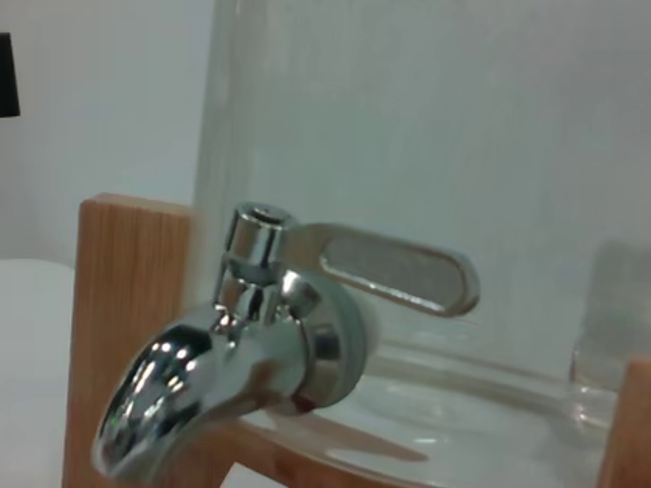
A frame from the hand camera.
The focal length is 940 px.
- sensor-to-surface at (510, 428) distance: 23.9 centimetres.
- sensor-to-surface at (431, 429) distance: 23.5 centimetres.
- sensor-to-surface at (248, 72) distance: 22.5 centimetres.
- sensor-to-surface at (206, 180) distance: 24.6 centimetres.
